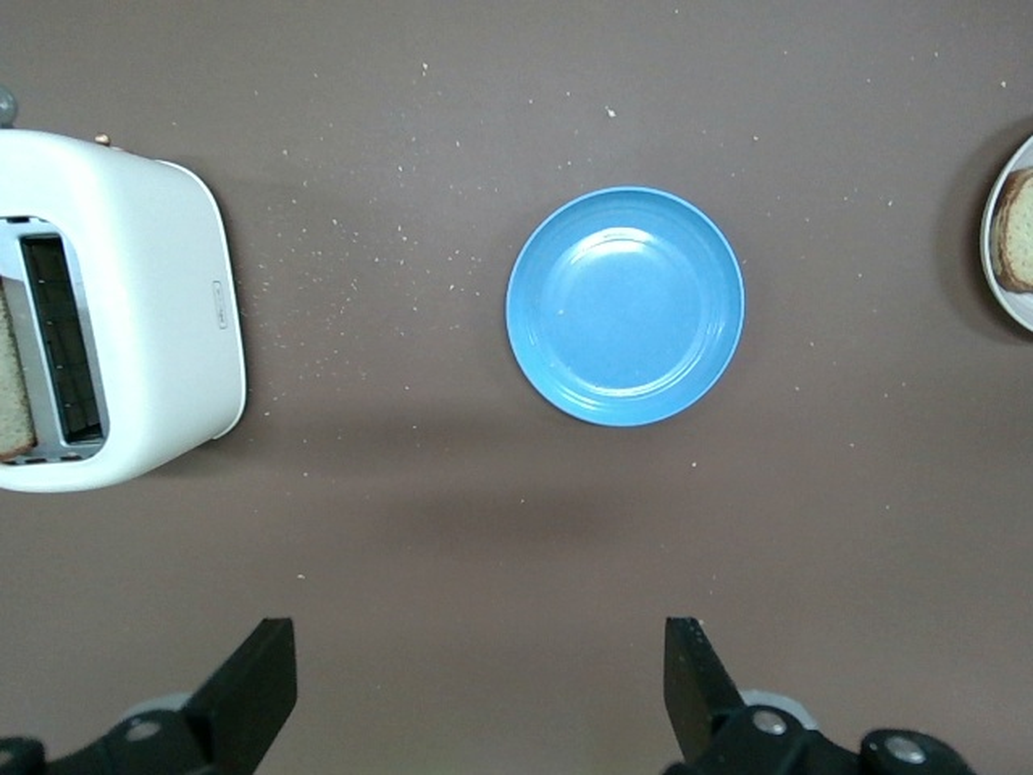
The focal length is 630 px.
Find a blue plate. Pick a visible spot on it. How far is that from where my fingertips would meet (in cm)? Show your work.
Where the fingertips would meet: pixel (482, 631), depth ≈ 16.4 cm
Blue plate: pixel (625, 299), depth ≈ 53.1 cm
Forward = object depth − fingertip depth = 53.1 − 16.4 = 36.7 cm
Right of the fingertips ≈ 9.8 cm
Down from the fingertips ≈ -14.3 cm
Distance = √(forward² + right² + down²) = √(36.7² + 9.8² + (-14.3)²) = 40.6 cm
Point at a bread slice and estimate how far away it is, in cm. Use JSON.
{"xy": [16, 418], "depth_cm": 38.1}
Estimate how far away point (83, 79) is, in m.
0.496
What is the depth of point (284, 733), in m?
0.616
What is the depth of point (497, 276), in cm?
53.4
